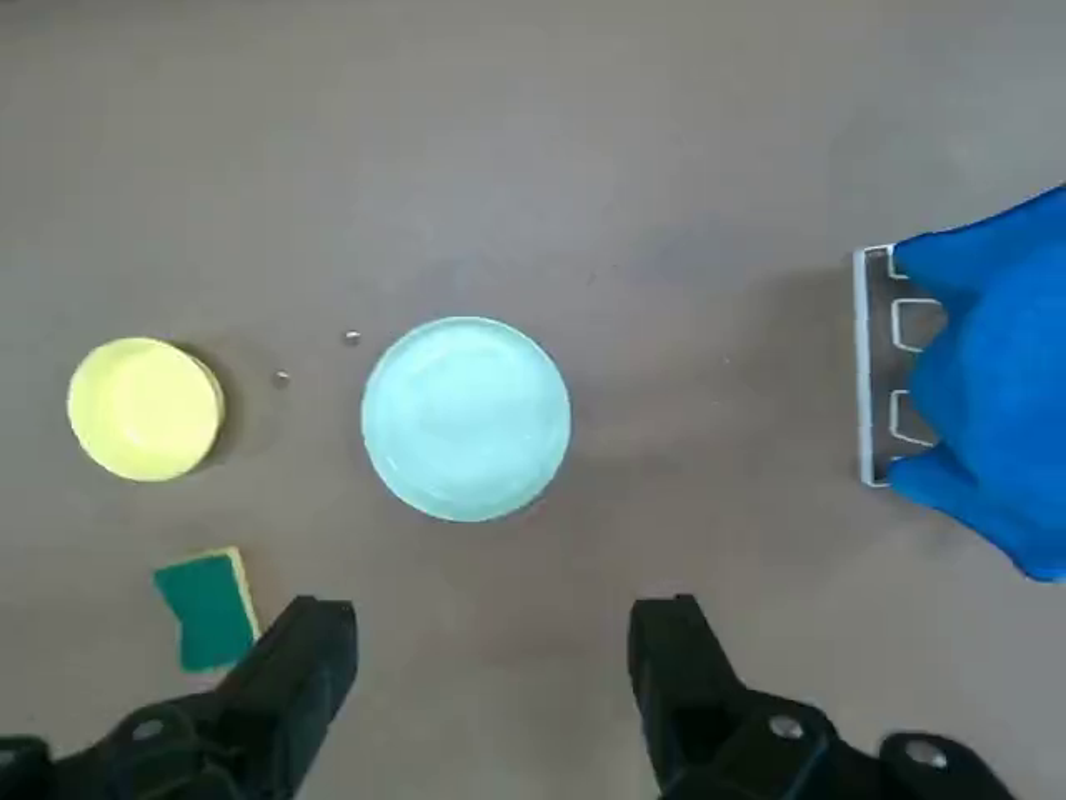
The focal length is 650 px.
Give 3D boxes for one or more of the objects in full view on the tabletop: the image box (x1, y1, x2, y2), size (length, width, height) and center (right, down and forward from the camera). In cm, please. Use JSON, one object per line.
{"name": "yellow bowl", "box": [67, 338, 225, 482], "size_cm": [11.8, 11.2, 4.4], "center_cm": [-33.1, 1.0, 55.5]}

